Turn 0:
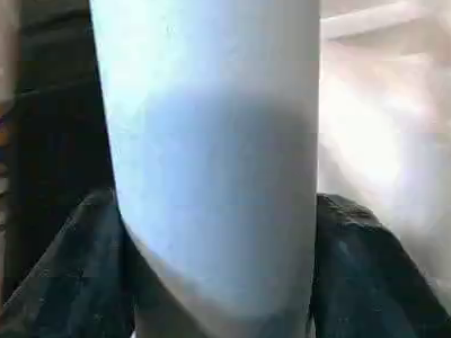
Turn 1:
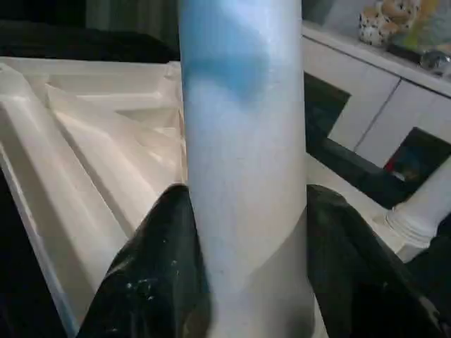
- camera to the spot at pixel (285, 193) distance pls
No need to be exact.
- 3 inches
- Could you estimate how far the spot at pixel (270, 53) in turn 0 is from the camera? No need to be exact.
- 3 inches
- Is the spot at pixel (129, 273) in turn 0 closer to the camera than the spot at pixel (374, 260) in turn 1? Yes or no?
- no
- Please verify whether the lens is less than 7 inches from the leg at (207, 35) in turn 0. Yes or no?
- yes
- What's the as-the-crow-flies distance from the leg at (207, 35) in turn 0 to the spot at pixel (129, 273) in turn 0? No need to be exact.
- 2 inches
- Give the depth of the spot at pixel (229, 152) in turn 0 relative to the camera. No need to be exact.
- 3 inches
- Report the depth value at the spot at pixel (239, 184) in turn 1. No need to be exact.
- 3 inches
